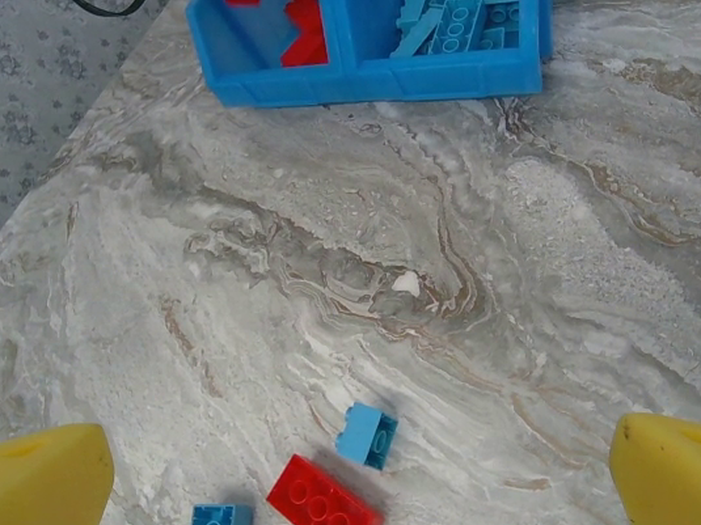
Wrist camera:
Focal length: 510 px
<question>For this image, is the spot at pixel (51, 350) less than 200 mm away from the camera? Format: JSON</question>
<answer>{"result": false}</answer>
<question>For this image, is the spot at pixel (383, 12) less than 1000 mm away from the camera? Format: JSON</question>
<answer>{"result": true}</answer>
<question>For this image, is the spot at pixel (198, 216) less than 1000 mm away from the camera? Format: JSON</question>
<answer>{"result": true}</answer>
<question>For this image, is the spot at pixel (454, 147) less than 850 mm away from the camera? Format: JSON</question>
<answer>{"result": true}</answer>
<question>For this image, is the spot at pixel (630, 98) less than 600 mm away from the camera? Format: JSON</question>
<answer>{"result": true}</answer>
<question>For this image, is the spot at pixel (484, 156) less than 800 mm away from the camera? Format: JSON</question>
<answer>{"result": true}</answer>
